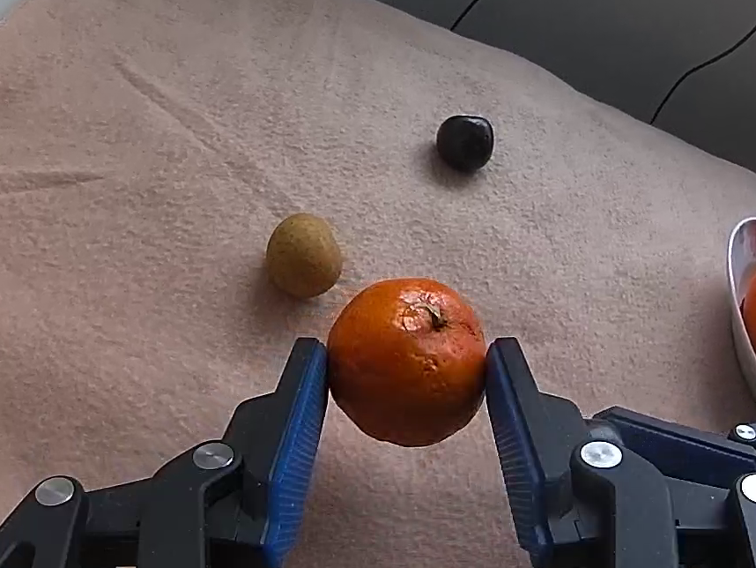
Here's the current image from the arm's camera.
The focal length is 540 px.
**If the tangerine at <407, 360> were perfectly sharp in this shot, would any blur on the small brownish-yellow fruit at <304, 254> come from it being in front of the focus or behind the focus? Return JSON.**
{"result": "behind the focus"}

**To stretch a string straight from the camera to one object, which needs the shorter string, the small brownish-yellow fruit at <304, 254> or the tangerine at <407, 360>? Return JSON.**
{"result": "the tangerine"}

